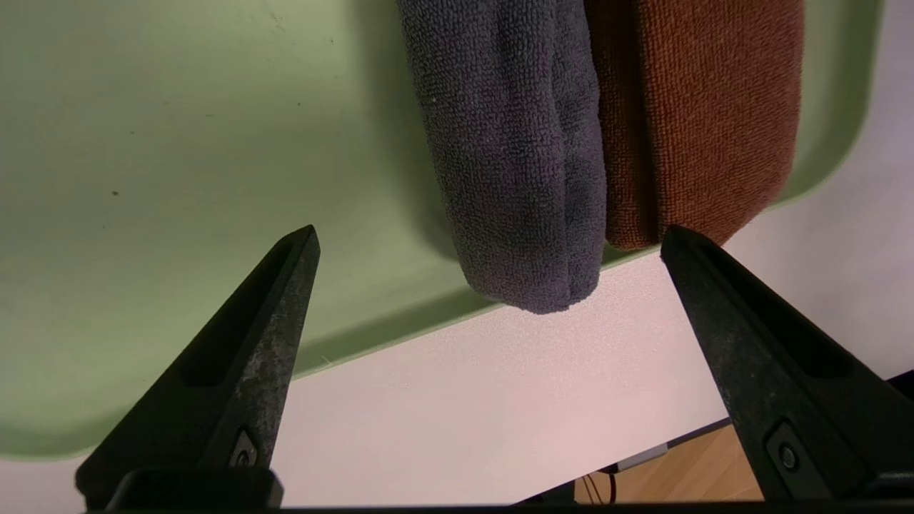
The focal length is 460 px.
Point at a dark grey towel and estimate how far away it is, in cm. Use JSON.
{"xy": [500, 51], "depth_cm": 11.6}
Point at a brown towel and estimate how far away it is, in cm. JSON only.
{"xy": [696, 58], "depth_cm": 12.9}
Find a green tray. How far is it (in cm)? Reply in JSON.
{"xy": [211, 126], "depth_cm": 15.1}
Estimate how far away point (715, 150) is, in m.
0.144
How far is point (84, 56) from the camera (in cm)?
13.7
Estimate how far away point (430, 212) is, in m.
0.180
